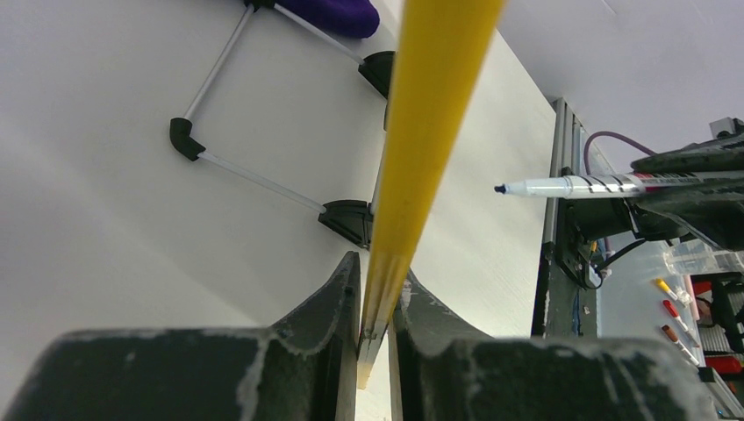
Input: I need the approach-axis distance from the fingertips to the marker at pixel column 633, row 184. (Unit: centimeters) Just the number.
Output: 3.2
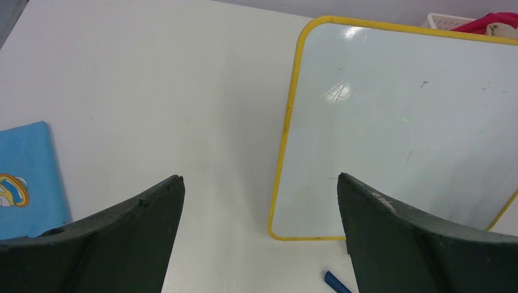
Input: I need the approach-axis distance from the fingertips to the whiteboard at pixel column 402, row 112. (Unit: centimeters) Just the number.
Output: 12.0
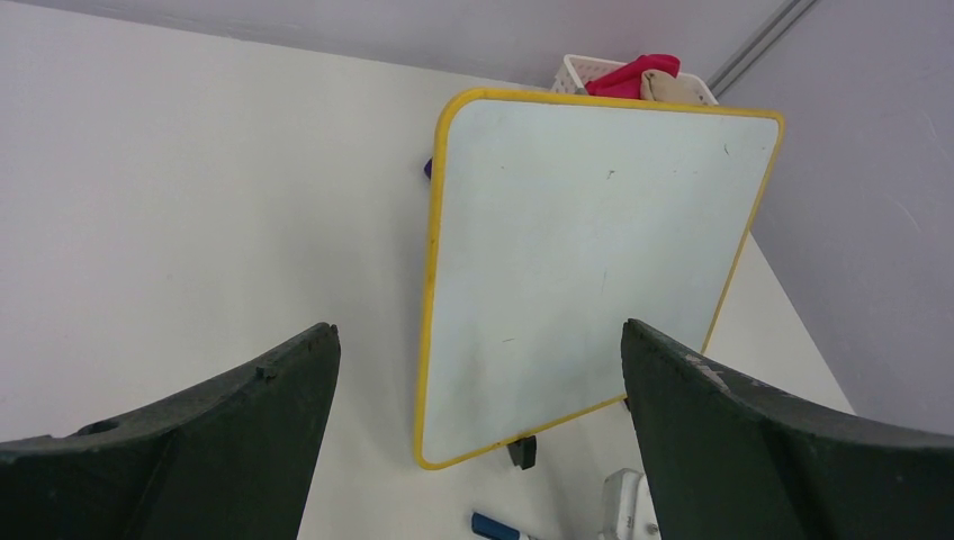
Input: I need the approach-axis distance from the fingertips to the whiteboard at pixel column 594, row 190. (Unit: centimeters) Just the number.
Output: 17.7
